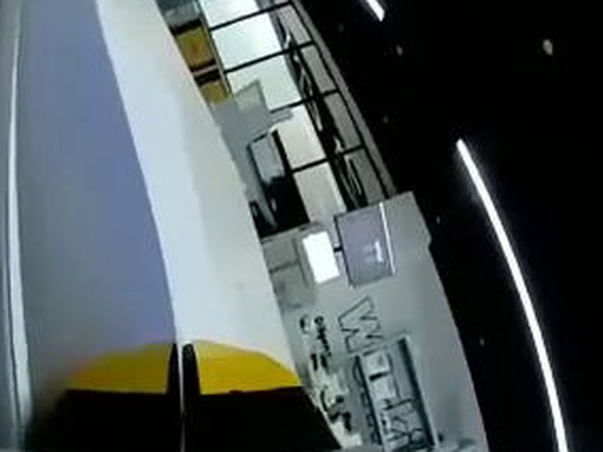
true distance pixel [342, 414] to pixel [139, 366] (m) = 5.33
farther-by pixel [364, 192] vs pixel [35, 357] (m) = 5.54
lens-to-pixel [56, 376] distance (m) = 0.09
pixel [410, 242] z-depth (m) = 5.54
3D dist pixel [56, 376] to pixel [353, 147] (m) = 5.68
farther of pixel [139, 366] and pixel [353, 147] = pixel [353, 147]
true distance pixel [35, 357] to pixel [364, 192] (m) = 5.62
depth at pixel [342, 414] (m) = 4.92
